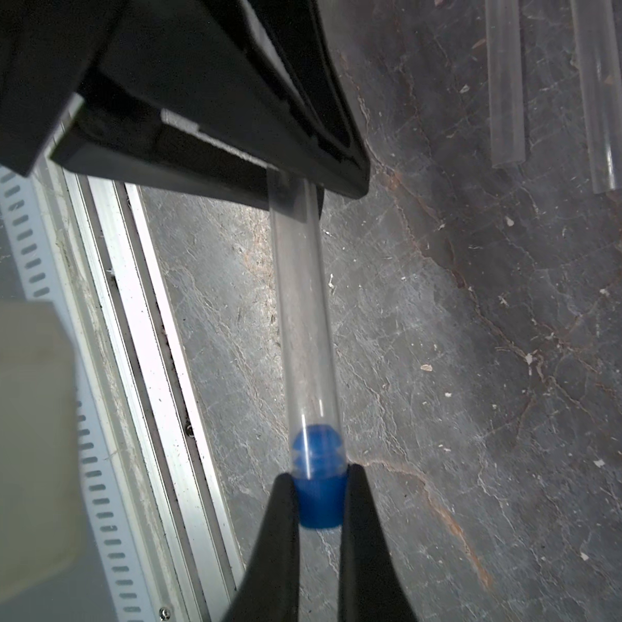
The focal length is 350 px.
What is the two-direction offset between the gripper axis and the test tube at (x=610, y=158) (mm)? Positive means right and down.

[+147, -70]

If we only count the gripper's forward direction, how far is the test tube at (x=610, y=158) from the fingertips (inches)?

4.8

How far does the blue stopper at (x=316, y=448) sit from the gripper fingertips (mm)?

20

